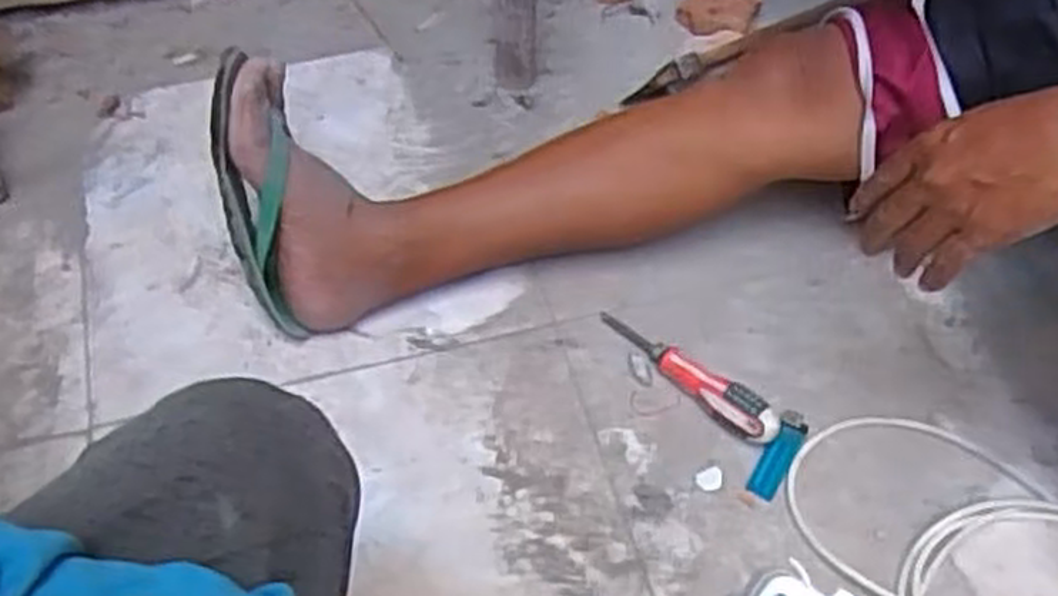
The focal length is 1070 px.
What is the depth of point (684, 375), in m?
0.865
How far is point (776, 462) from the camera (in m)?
0.847
